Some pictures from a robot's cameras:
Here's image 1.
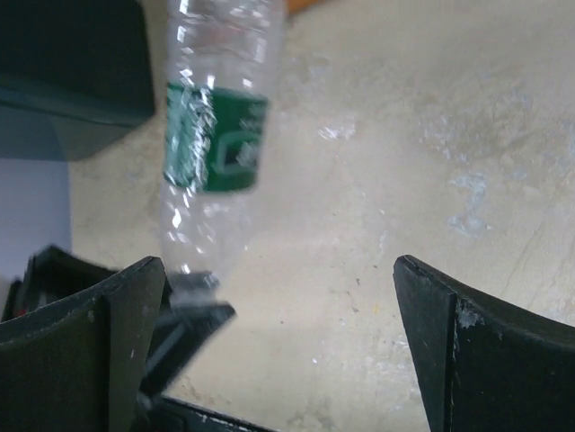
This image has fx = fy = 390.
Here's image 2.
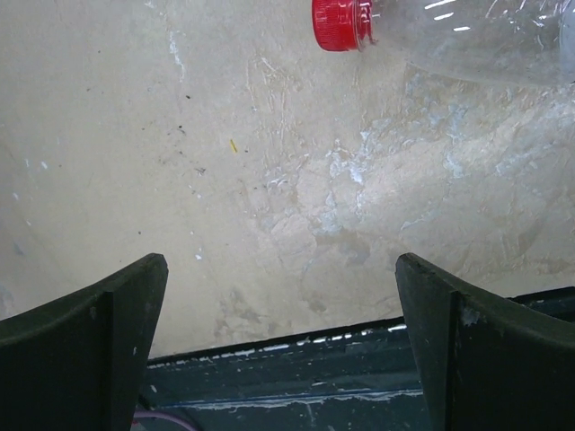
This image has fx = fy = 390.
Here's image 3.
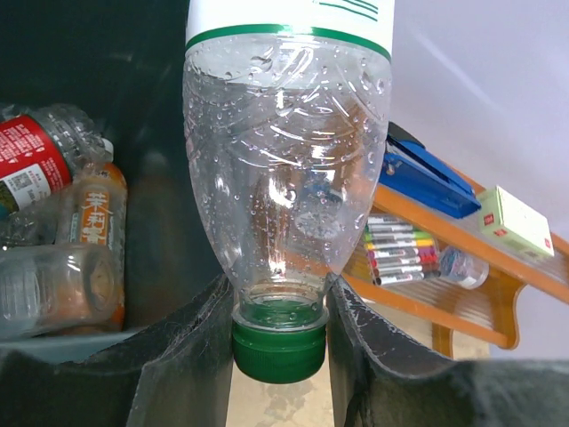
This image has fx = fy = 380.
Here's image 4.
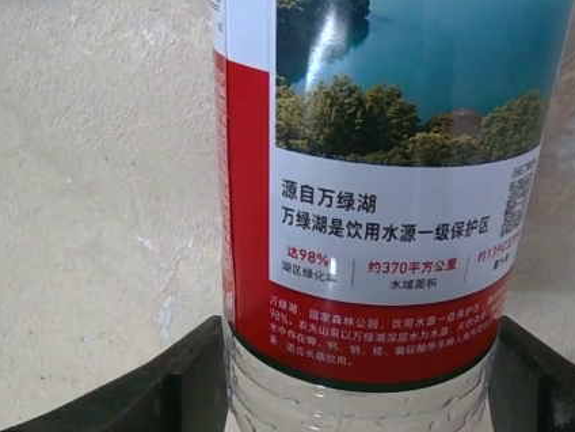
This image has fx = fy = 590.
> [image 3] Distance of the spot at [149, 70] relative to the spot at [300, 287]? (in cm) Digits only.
31.5
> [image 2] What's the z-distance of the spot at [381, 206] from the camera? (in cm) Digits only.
24.5
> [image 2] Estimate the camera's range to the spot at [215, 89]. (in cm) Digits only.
24.7
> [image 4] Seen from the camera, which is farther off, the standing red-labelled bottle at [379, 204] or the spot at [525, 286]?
spot at [525, 286]
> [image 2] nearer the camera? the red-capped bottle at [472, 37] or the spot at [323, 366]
red-capped bottle at [472, 37]
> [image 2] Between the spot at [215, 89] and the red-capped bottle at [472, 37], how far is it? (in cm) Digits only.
14.7
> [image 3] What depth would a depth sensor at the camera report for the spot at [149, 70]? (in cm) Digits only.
35.5
